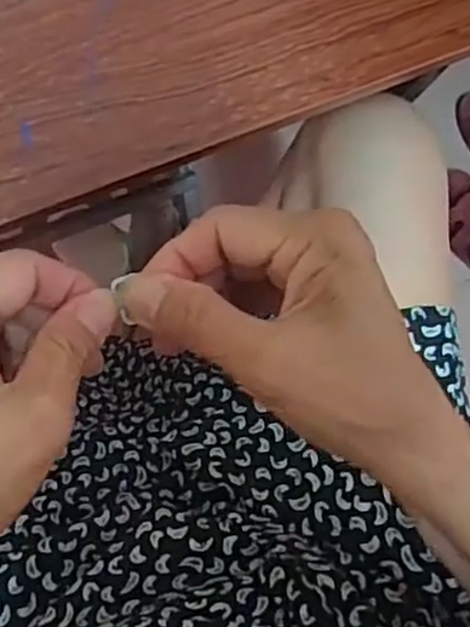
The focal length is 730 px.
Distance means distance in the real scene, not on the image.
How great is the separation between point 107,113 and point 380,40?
0.475 ft

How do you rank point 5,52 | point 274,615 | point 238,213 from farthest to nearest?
point 274,615
point 5,52
point 238,213

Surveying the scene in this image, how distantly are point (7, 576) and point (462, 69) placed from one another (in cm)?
96.3

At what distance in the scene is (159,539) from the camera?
42.1 centimetres

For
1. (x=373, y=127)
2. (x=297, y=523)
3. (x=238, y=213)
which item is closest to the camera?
(x=238, y=213)

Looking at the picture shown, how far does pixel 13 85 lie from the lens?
1.138 feet

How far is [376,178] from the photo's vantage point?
1.598 feet

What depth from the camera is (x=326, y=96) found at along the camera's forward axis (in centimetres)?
37.0

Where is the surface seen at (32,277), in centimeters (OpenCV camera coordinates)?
(-7.1, -1.3, 25.3)

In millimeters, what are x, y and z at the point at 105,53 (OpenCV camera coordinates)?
(-64, -129, 358)

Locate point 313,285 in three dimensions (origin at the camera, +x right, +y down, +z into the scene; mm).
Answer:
(26, -10, 252)

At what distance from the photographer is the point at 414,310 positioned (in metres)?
0.47

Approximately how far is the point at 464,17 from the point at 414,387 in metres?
0.23

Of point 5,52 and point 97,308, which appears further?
point 5,52

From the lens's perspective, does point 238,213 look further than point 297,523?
No

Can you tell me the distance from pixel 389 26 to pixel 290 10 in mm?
52

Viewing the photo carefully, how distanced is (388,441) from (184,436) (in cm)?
24.6

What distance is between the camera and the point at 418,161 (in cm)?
49.5

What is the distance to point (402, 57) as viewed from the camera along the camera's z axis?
38.1 centimetres

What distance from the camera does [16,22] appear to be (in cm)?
35.0

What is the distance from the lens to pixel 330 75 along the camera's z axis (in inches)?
14.64

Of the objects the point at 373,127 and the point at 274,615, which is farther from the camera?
the point at 373,127

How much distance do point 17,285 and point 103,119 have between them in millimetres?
139
